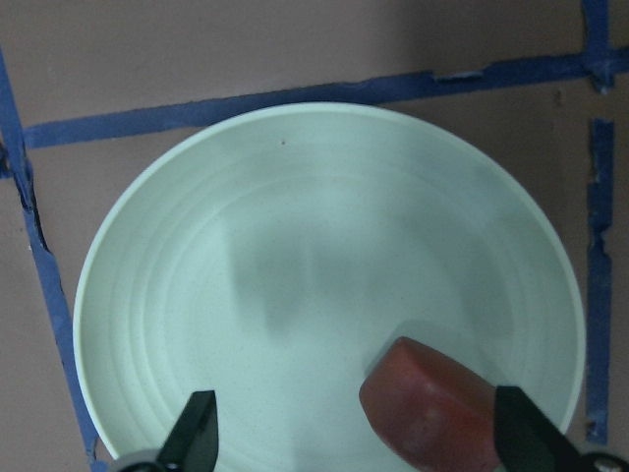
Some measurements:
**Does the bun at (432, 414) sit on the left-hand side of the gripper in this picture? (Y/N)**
N

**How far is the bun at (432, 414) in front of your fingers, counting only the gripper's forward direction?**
~13 mm

